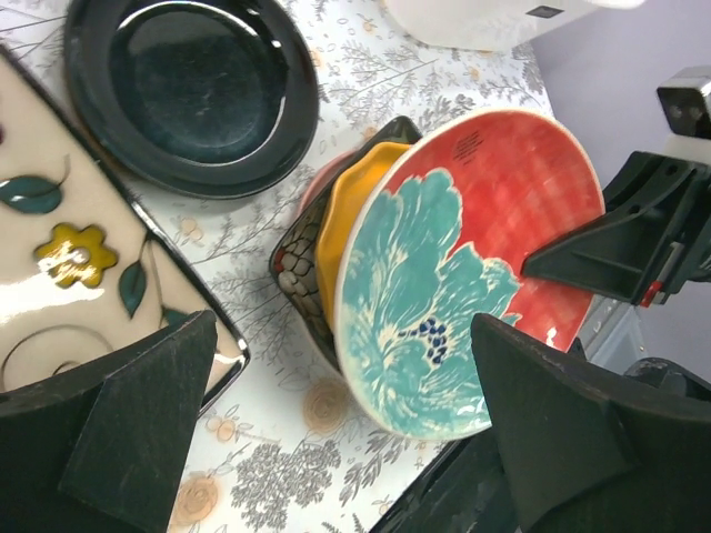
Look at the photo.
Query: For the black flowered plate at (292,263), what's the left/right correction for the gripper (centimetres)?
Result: 3.5 centimetres to the left, approximately.
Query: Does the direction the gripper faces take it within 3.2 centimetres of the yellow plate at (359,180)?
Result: no
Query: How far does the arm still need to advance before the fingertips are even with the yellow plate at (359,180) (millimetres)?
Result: 170 millimetres ahead.
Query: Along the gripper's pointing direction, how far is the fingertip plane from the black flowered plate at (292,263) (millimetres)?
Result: The black flowered plate at (292,263) is 107 millimetres ahead.
